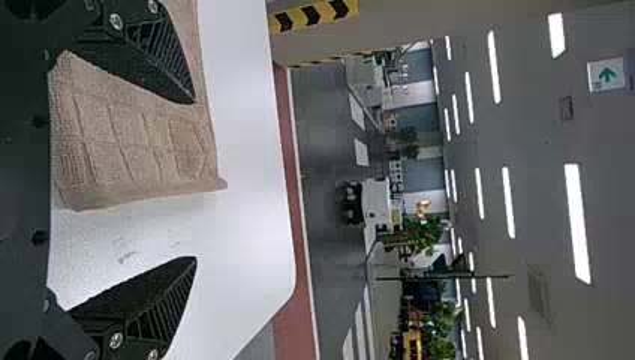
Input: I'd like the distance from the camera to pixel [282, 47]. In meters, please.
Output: 2.5 m
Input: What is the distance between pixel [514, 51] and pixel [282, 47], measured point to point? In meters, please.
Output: 4.1 m
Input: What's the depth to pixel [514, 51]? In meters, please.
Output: 4.9 m
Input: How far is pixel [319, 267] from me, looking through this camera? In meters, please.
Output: 3.5 m
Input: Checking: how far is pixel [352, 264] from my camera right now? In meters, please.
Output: 5.2 m
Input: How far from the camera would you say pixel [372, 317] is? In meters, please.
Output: 6.1 m
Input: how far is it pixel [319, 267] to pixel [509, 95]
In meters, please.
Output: 4.2 m
